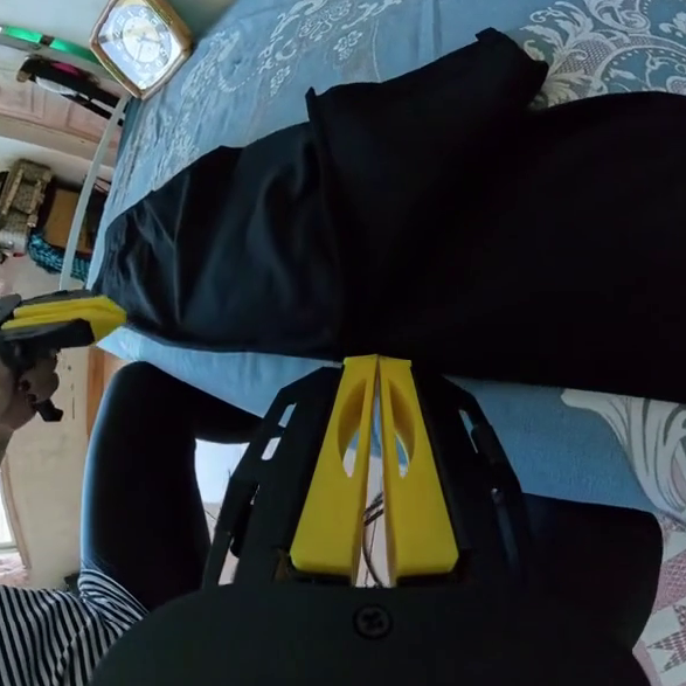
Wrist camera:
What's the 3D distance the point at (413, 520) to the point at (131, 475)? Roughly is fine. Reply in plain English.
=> About 20 inches apart.
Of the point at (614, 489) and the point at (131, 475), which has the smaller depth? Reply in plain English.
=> Should be the point at (614, 489).
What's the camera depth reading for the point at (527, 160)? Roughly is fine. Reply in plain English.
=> Depth: 7 inches.
